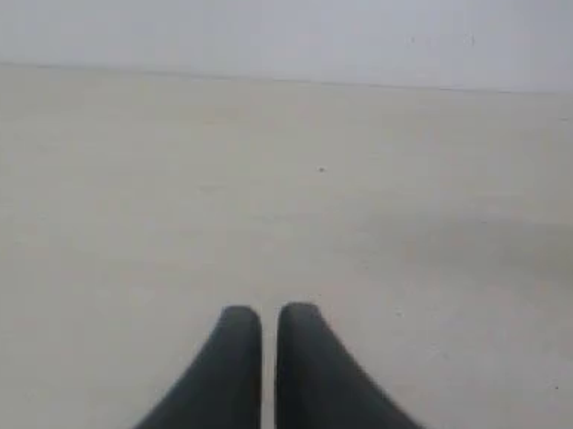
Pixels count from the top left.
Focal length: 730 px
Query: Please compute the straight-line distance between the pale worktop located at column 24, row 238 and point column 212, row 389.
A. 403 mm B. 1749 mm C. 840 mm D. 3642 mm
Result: A. 403 mm
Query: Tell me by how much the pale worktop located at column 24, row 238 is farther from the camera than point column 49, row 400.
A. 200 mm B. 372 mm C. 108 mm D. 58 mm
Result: C. 108 mm
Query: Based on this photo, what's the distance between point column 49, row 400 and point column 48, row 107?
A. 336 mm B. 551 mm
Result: A. 336 mm
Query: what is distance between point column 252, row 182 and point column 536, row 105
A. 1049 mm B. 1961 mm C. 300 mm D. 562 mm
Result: C. 300 mm
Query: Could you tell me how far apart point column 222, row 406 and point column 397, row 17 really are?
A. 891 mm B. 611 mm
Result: B. 611 mm
